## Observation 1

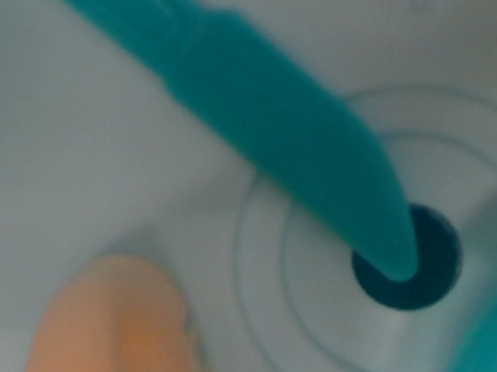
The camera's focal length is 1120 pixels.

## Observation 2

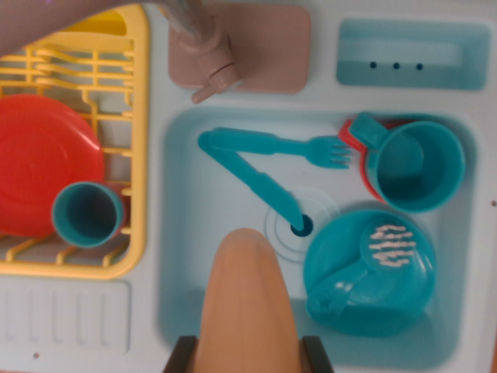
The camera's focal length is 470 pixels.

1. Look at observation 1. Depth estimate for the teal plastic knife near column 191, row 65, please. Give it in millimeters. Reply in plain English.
Close to 184 millimeters.
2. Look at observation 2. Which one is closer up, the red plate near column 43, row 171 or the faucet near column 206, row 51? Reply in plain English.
The faucet, it seems.
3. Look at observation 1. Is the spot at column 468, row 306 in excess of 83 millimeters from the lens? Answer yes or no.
Yes
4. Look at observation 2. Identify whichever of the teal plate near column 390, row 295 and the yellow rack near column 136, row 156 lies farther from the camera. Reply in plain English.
My answer is the teal plate.
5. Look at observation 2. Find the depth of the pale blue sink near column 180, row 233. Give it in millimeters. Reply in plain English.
It's about 363 millimeters away.
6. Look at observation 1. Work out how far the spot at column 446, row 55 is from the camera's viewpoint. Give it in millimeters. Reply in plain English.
186 millimeters.
